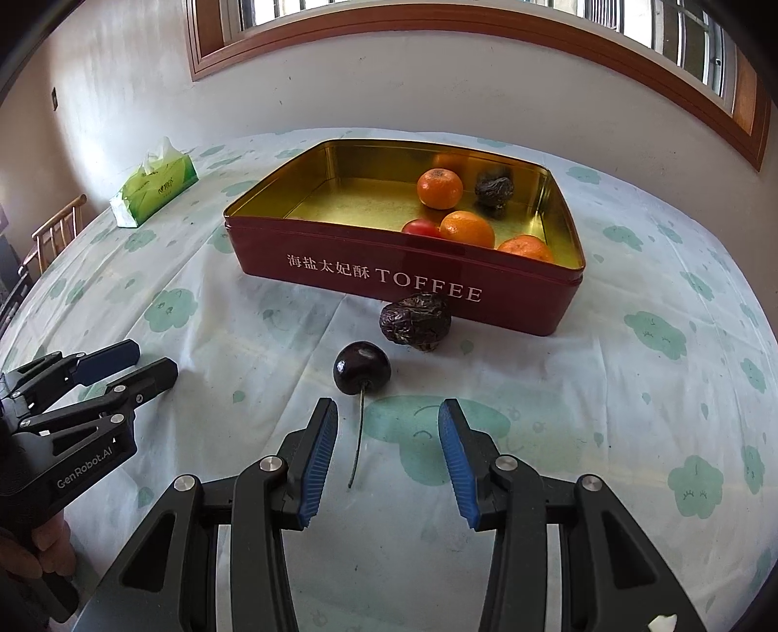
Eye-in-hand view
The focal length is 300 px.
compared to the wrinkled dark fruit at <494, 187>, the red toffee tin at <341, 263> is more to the left in this shot.
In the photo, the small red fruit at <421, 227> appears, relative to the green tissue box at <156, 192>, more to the right.
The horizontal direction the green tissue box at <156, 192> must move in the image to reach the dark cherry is right.
